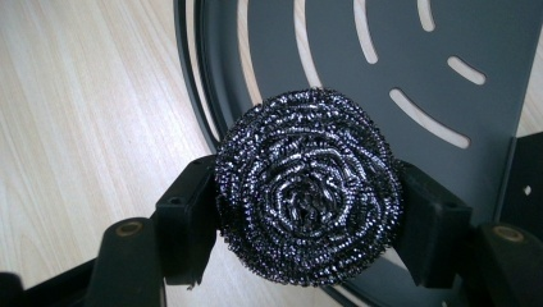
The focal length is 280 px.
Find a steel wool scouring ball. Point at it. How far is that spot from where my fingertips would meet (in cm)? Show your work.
Where the fingertips would meet: pixel (293, 169), depth ~ 11.2 cm
Steel wool scouring ball: pixel (310, 198), depth ~ 6.3 cm
Forward = object depth - fingertip depth = 6.3 - 11.2 = -4.9 cm
Right of the fingertips ~ 0.0 cm
Down from the fingertips ~ 0.4 cm
Distance = sqrt(forward**2 + right**2 + down**2) = sqrt((-4.9)**2 + 0.0**2 + 0.4**2) = 4.9 cm
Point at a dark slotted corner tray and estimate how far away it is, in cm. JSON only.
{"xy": [486, 33], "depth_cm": 17.2}
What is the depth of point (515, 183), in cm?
15.3
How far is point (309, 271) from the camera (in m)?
0.065
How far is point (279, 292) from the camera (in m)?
0.174
